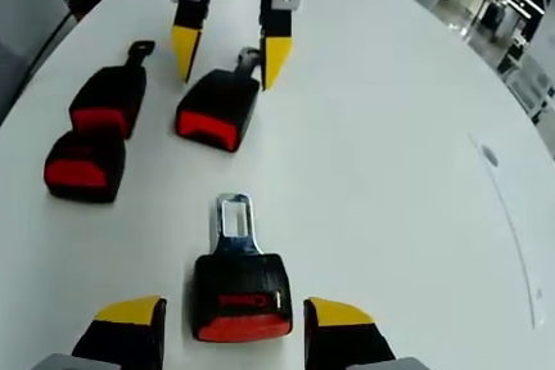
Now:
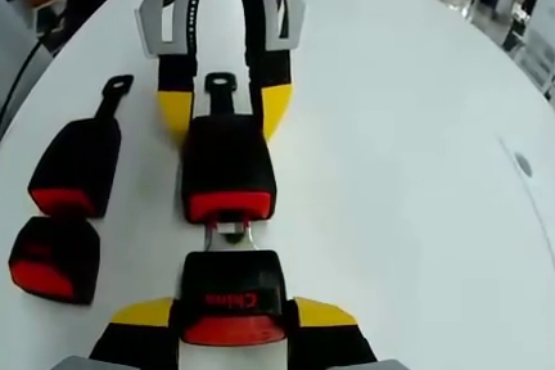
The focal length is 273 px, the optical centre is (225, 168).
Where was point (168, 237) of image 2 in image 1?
[183, 156]
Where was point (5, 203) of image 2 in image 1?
[34, 130]
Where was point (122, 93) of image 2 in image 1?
[145, 54]
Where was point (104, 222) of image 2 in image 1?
[129, 143]
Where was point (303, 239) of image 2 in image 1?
[289, 168]
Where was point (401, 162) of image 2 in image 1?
[373, 129]
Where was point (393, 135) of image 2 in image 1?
[368, 109]
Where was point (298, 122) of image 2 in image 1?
[290, 89]
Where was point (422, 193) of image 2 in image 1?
[389, 153]
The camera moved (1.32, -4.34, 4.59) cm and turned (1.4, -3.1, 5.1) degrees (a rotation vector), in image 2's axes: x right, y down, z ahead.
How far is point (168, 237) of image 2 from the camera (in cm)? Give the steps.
Same point in image 1: (183, 156)
Lens distortion: small
Corrected for the turn = (183, 156) rotated by (-1.4, 3.1, -5.1) degrees = (197, 166)
Shift in y = 166 - 237 = -71 px
Pixels from centre = 166 - 168 = -2 px
Depth = (focal length * move down - pixels from centre * move ahead) / shift = (273 * (-4.34) - (-2) * 4.59) / (-71) = (-1184.82 - (-9.18)) / (-71) = -1175.64 / (-71) = 16.6 cm
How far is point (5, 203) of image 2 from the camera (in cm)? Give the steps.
Same point in image 1: (34, 130)
Lens distortion: too large to triangulate
Estimated depth: about 16.8 cm
